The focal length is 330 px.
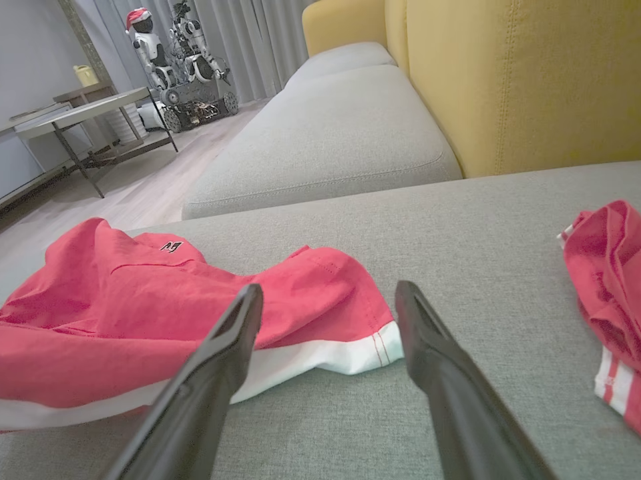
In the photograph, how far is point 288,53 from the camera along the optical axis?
11.441 feet

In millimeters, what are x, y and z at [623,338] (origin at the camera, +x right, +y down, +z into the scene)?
(166, 54, 169)

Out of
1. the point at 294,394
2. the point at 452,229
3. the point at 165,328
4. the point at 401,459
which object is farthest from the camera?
the point at 452,229

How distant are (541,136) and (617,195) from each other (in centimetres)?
18.5

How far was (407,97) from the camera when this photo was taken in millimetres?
905

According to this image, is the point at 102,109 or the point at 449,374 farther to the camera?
the point at 102,109

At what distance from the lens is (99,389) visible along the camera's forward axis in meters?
0.169

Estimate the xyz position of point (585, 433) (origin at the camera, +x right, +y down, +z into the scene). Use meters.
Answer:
(0.135, 0.098, 0.153)

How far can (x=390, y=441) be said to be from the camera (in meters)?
0.171

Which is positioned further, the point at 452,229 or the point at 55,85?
the point at 55,85

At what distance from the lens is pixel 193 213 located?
2.184ft

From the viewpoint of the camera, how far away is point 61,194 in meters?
2.321

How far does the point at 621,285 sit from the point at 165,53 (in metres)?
4.092

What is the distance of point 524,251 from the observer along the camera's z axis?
0.266m

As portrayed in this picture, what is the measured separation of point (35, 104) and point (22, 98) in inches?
4.02

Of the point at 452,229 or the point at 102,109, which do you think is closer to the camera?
the point at 452,229

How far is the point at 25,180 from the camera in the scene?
2.133 meters

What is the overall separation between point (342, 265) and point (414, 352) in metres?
0.165

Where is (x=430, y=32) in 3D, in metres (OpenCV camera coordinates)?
(0.270, -0.512, 0.837)

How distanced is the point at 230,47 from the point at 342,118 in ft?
10.937

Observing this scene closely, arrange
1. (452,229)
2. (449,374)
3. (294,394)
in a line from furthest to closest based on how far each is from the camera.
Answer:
(452,229), (294,394), (449,374)

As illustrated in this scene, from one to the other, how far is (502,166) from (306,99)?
2.377 feet

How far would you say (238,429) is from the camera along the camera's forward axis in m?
0.195
